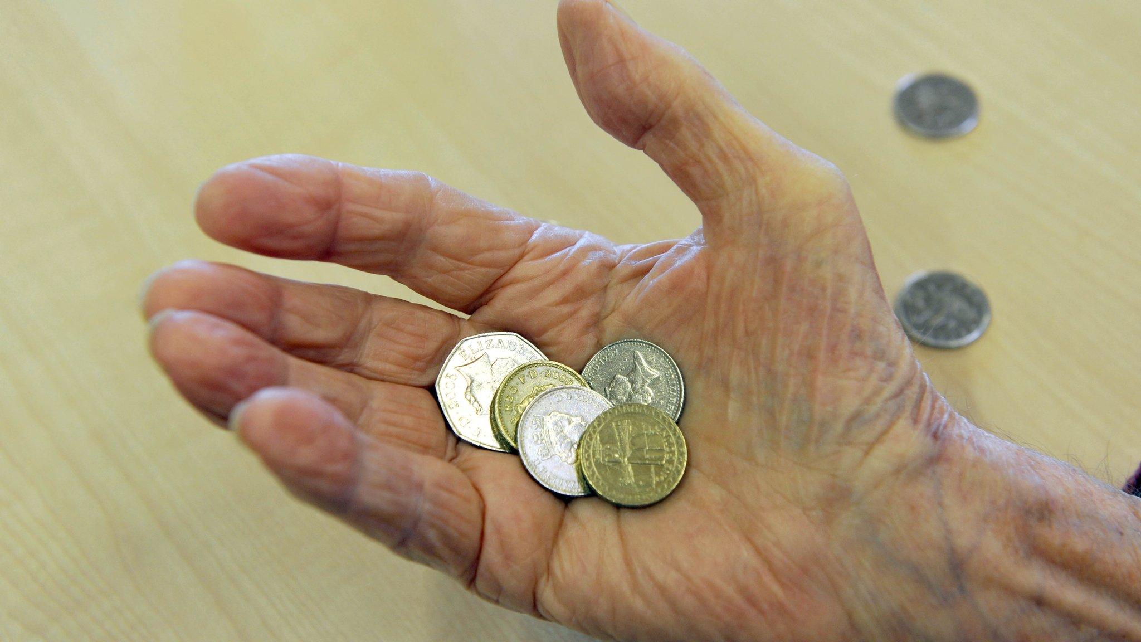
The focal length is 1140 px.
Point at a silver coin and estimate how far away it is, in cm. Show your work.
Position in the image: (479, 382)
Opposite edges: (456, 433), (503, 332)
Span in pixels = sqrt((503 - 456)^2 + (433 - 332)^2) = 111 px
True span: about 2.2 cm
Distance = focal length * true span / span in pixels = 1140 * 2.2 / 111 = 22.6 cm
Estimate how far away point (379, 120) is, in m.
0.289
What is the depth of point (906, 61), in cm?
29.5
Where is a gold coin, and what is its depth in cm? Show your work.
Position in the image: (632, 455)
Opposite edges: (578, 458), (687, 452)
Span in pixels = sqrt((687 - 578)^2 + (458 - 452)^2) = 109 px
True span: about 2.1 cm
Distance = focal length * true span / span in pixels = 1140 * 2.1 / 109 = 22.0 cm
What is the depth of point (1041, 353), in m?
0.253
